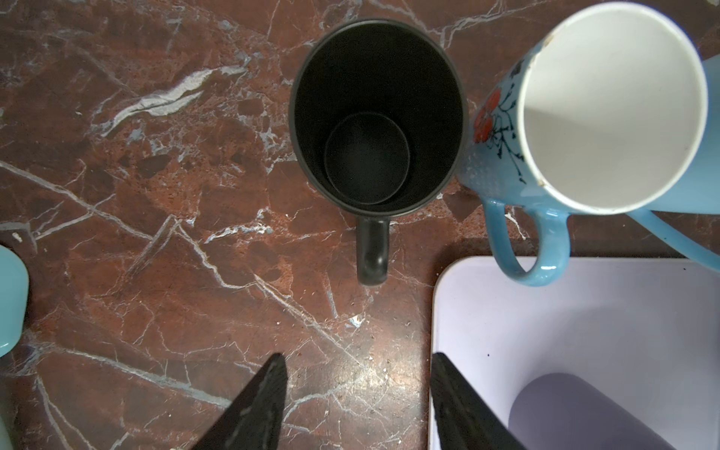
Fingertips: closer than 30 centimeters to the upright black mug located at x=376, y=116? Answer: Yes
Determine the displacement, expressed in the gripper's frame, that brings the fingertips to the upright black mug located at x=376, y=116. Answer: Right 1.7 centimeters, up 6.9 centimeters, forward 15.2 centimeters
